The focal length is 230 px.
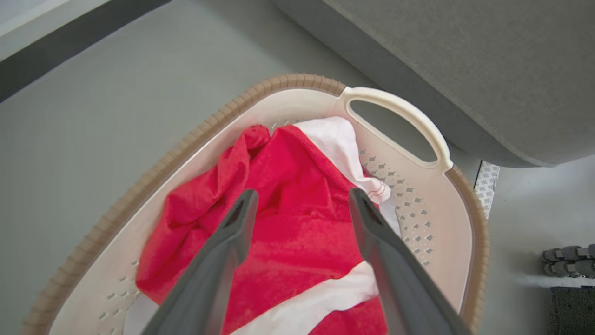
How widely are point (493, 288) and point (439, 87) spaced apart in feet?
1.112

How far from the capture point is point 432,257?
20.9cm

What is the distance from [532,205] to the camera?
17.51 inches

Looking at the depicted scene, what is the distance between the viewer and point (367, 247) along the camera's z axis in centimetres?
8.4

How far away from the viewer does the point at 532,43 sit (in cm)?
20.3

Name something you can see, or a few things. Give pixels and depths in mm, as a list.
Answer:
- seat (464, 61): 247 mm
- clothing (288, 158): 199 mm

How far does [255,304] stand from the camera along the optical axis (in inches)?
7.53

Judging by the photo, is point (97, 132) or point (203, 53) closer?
point (97, 132)

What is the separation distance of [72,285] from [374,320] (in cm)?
21.6

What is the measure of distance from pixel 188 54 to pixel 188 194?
1.020 ft

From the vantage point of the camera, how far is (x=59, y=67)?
0.309 metres

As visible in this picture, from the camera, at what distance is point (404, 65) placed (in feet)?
0.953

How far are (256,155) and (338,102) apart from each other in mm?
89

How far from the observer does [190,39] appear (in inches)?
15.04

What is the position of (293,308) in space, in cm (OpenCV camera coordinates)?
(-0.4, 11.0, 18.9)

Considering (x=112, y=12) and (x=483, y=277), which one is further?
(x=112, y=12)

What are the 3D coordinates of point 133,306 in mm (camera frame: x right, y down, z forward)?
(-137, 107, 182)

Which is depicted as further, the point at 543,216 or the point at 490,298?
the point at 543,216
